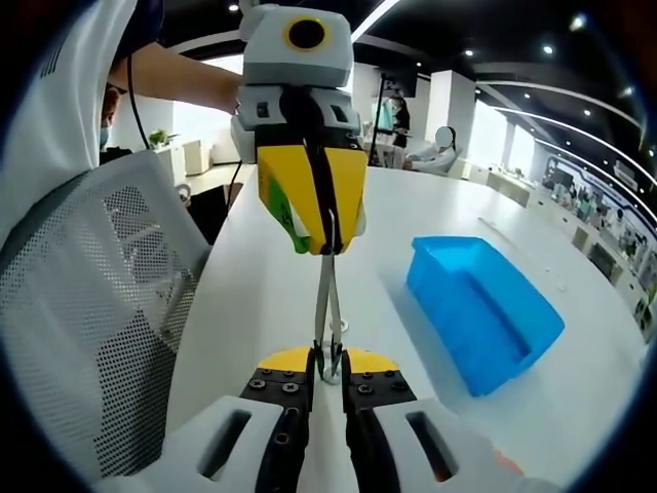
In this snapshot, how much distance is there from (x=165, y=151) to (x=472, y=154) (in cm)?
567.6

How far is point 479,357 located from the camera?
0.390 ft

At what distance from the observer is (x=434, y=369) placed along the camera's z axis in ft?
0.47

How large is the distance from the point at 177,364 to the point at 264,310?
0.312 feet

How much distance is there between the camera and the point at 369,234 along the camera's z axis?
0.33 metres

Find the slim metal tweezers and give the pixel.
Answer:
(323, 302)

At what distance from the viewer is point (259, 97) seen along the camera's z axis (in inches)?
4.24

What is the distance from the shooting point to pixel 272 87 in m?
0.12

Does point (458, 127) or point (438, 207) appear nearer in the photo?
point (438, 207)

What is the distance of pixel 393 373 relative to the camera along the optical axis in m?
0.08

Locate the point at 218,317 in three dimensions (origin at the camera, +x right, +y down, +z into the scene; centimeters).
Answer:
(-10.1, 6.0, 17.0)

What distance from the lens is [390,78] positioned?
1.45 metres

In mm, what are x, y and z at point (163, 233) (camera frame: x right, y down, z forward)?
(-194, -20, 198)

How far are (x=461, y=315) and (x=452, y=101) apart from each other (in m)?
4.55

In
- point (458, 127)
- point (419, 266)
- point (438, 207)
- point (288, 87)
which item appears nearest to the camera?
point (288, 87)

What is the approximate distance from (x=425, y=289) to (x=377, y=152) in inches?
90.28

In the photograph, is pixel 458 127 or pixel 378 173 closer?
pixel 378 173

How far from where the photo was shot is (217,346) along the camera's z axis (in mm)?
146
